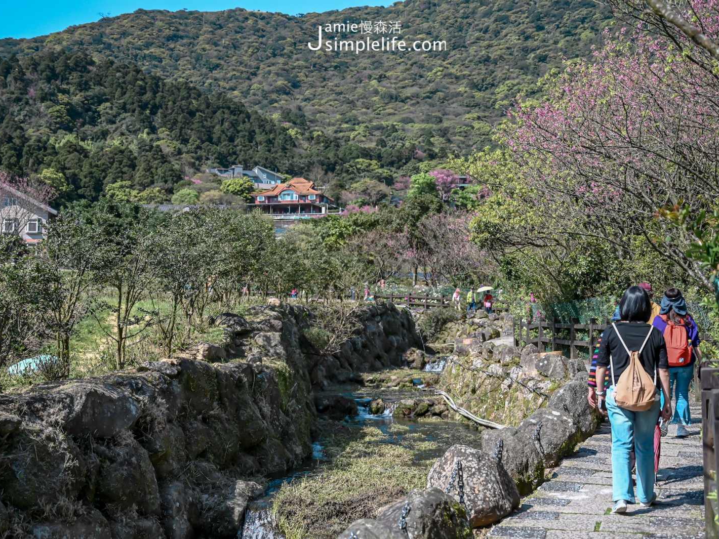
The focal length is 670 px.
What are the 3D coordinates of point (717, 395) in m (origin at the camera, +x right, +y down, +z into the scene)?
(1.55, 0.55, 2.92)

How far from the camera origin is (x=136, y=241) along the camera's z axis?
12.6m

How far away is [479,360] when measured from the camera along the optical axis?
1711cm

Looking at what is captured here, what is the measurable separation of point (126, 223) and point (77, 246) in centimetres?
608

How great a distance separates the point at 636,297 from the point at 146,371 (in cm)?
652

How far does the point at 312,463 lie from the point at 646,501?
8.25 meters

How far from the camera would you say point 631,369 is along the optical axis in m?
4.82

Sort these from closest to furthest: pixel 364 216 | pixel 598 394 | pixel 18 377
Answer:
pixel 598 394
pixel 18 377
pixel 364 216

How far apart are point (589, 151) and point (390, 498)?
5648 mm

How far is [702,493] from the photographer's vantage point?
17.5ft

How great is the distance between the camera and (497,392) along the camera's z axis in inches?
582

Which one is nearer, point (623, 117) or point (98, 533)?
point (98, 533)

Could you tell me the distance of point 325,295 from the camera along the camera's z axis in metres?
27.6

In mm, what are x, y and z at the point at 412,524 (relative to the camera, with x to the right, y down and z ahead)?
(382, 1825, 4817)

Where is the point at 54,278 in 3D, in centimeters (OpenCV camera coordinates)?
(-395, 12, 872)

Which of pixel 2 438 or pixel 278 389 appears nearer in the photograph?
pixel 2 438

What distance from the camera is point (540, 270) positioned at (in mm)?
17160

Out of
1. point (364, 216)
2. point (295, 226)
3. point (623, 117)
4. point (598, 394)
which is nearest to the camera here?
point (598, 394)

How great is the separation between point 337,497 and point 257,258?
41.2ft

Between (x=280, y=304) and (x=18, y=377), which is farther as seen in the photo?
(x=280, y=304)

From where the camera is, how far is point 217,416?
1044 cm

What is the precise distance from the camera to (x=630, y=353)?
4877mm

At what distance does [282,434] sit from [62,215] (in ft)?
18.5
